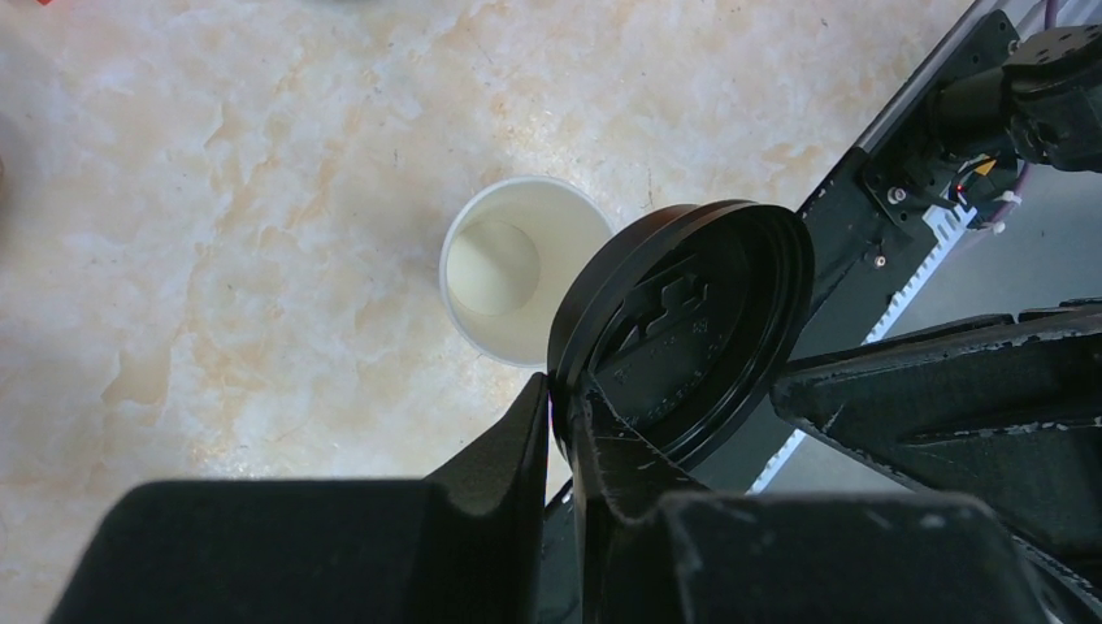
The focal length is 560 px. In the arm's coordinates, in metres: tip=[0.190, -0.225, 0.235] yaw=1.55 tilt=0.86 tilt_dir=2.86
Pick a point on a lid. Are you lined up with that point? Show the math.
Lid: at (682, 311)
Going straight down, the gripper lands at: (461, 325)
Error right in the picture ≈ 0.036 m
Error up in the picture ≈ 0.020 m
Picture right, in the arm's axes = (cos(yaw), sin(yaw)) = (cos(1.55), sin(1.55)) = (0.021, 1.000)
Picture up, in the arm's axes = (-sin(yaw), cos(yaw)) = (-1.000, 0.021)
Move = error right × picture right + error up × picture up = 0.036 × (0.021, 1.000) + 0.020 × (-1.000, 0.021) = (-0.019, 0.036) m
Goal = tip + move = (0.190, -0.225) + (-0.019, 0.036) = (0.171, -0.189) m
Length of the move = √((-0.019)² + 0.036²) = 0.041 m
Lined up (within 0.02 m)? 0.041 ≥ 0.02, so no
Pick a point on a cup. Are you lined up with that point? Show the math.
Cup: at (529, 230)
Going straight down, the gripper lands at: (461, 325)
Error right in the picture ≈ 0.040 m
Error up in the picture ≈ 0.061 m
Picture right, in the arm's axes = (cos(yaw), sin(yaw)) = (cos(1.55), sin(1.55)) = (0.021, 1.000)
Picture up, in the arm's axes = (-sin(yaw), cos(yaw)) = (-1.000, 0.021)
Move = error right × picture right + error up × picture up = 0.040 × (0.021, 1.000) + 0.061 × (-1.000, 0.021) = (-0.060, 0.041) m
Goal = tip + move = (0.190, -0.225) + (-0.060, 0.041) = (0.130, -0.184) m
Length of the move = √((-0.060)² + 0.041²) = 0.073 m
Lined up (within 0.02 m)? 0.073 ≥ 0.02, so no
